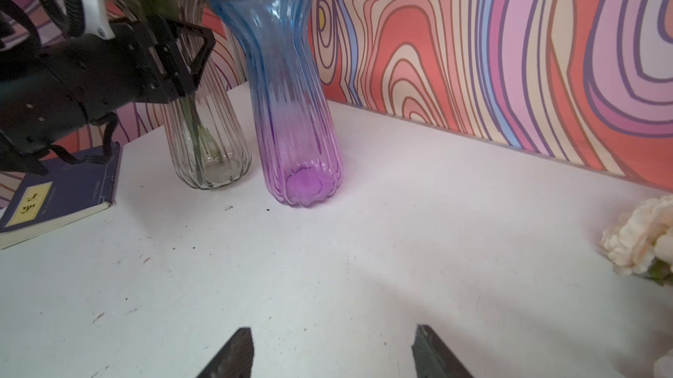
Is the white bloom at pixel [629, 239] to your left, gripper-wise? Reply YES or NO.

NO.

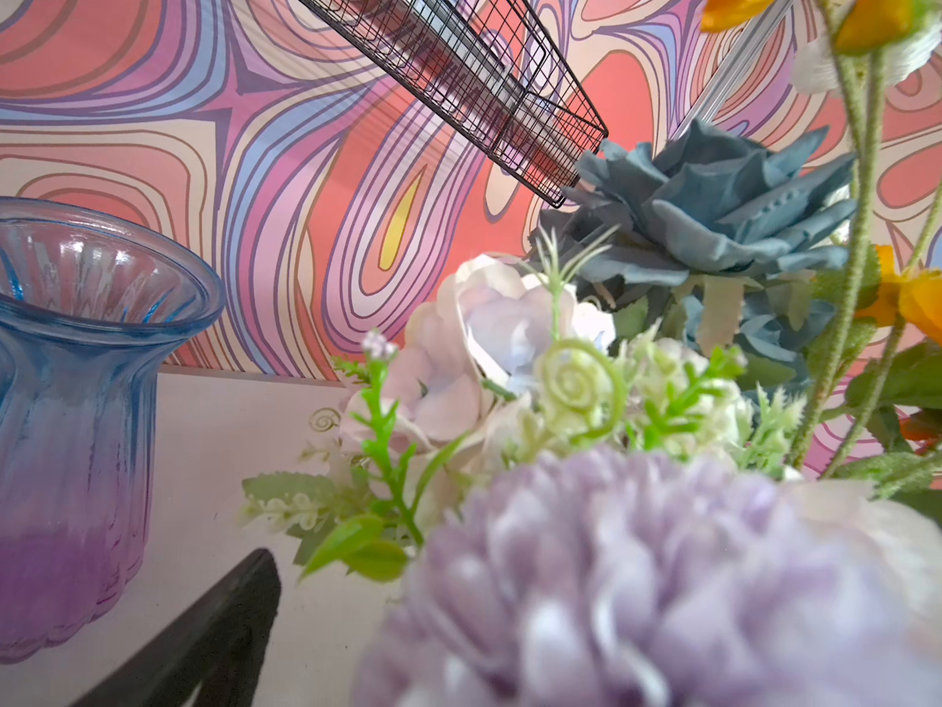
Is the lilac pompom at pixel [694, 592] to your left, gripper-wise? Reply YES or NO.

NO.

